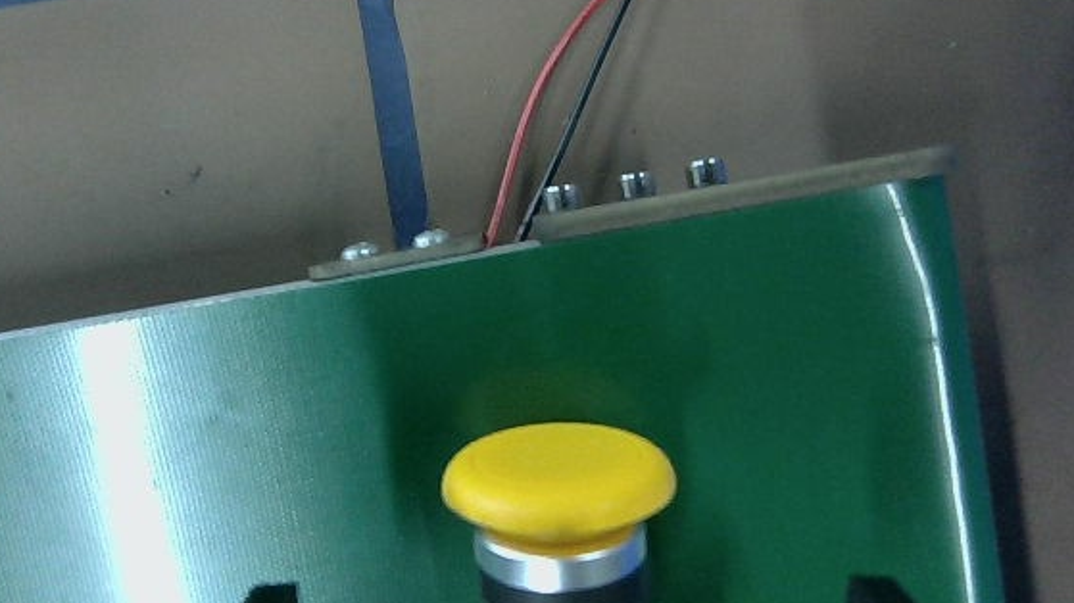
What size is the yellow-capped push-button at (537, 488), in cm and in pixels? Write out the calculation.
Actual size ≈ 4.2 cm
Edge pixels: (442, 488), (675, 488)
Size in the image = 675 - 442 = 233 px
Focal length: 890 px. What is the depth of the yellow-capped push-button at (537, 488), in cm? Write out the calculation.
Depth = focal length · actual size / size in the image = 890 · 4.2 / 233 = 16.0 cm
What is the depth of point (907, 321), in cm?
17.0
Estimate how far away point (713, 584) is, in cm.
17.4
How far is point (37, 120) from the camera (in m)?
0.240
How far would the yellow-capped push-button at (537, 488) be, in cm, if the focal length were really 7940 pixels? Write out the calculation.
Depth = focal length · actual size / size in the image = 7940 · 4.2 / 233 = 143.1 cm
